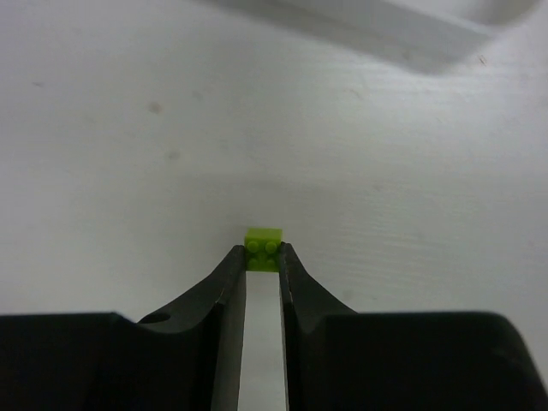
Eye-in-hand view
> How far does the camera sit from point (58, 224), in m? Number only.
0.201
> camera to point (191, 47) longer than camera to point (492, 351)?
yep
> What depth would a depth sensor at the camera report for point (84, 15), in m? Number only.
0.176
> Estimate, in the real 3D scene, the distance from point (58, 224) to point (84, 15). Answer in m. Number only.
0.118
> Who's closer to the camera, point (69, 265) or point (420, 262)?
point (420, 262)
